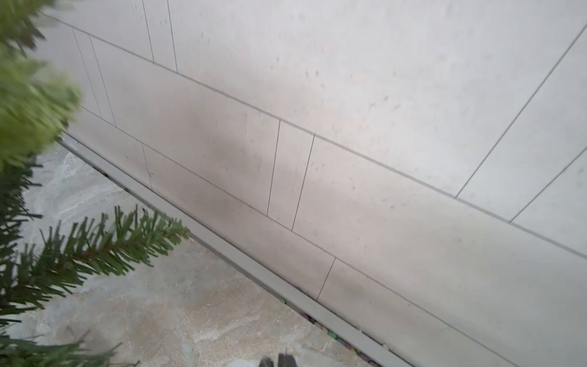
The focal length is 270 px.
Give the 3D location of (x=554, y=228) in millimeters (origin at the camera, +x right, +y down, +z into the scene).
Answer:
(172, 29, 184)

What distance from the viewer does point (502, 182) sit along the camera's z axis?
188 mm

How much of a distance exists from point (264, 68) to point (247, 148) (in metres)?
0.083

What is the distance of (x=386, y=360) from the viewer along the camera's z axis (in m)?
0.306

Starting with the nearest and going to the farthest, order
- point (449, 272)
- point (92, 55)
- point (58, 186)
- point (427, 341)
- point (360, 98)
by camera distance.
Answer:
1. point (360, 98)
2. point (449, 272)
3. point (427, 341)
4. point (92, 55)
5. point (58, 186)

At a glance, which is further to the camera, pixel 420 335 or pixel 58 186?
pixel 58 186

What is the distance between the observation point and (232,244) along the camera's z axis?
1.315 feet

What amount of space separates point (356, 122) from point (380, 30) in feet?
0.194

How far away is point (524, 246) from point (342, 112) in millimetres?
160

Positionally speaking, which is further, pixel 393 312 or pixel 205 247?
pixel 205 247

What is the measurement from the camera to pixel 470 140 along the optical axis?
18.6cm

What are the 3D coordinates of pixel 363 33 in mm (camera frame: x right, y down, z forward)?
(45, -91, 191)

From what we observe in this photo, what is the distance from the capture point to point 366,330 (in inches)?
13.00

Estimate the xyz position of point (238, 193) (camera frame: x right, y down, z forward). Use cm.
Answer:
(-7.2, 1.4, 33.8)

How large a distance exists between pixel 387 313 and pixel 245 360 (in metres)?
0.168

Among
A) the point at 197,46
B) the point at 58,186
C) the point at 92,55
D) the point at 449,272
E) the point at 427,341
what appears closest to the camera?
the point at 449,272

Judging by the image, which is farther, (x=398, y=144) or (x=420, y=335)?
(x=420, y=335)

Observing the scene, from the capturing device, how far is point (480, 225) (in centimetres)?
20.7

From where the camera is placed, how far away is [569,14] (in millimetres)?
145

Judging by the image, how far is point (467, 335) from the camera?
0.257 m

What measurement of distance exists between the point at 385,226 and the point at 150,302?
0.927 ft

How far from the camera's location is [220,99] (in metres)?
0.280

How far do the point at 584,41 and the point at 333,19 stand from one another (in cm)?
13.1
